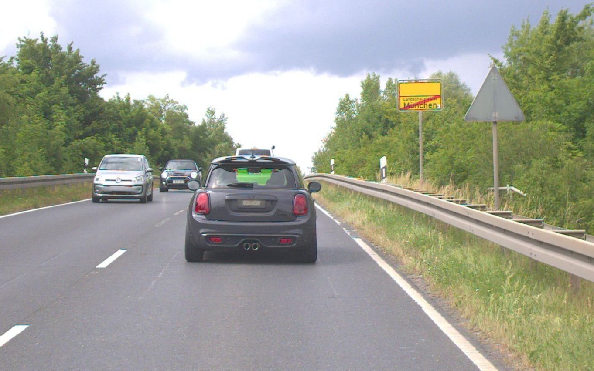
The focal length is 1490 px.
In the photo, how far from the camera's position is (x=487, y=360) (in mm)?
10855

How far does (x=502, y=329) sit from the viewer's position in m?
12.2

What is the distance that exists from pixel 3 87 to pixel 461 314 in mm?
43570

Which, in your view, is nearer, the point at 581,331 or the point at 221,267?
the point at 581,331

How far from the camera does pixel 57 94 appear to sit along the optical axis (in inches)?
3054

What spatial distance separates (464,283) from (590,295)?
8.04 ft

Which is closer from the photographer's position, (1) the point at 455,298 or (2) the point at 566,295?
(2) the point at 566,295

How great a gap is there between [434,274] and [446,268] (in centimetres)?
70

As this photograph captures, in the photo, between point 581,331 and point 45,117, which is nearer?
point 581,331

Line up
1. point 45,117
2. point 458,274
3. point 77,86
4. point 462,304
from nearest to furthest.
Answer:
point 462,304
point 458,274
point 45,117
point 77,86

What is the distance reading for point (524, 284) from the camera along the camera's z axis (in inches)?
576

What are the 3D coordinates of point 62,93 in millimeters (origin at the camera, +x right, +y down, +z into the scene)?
(-12319, -4774, 78209)

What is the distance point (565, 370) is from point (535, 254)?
4.51 metres

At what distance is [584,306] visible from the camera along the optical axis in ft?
42.6

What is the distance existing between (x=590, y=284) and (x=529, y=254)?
3261mm

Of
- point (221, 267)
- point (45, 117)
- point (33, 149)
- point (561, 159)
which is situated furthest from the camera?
point (45, 117)

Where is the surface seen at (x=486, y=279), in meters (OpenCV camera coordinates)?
(1.96, 0.96, 15.50)

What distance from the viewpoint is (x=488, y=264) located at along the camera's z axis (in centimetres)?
1671

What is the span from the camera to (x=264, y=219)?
1883 cm

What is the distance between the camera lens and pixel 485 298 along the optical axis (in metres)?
14.1

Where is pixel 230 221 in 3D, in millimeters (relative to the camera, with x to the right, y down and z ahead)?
(-837, 458, 18814)

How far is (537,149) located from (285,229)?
9.61 metres

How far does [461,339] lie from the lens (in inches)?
472
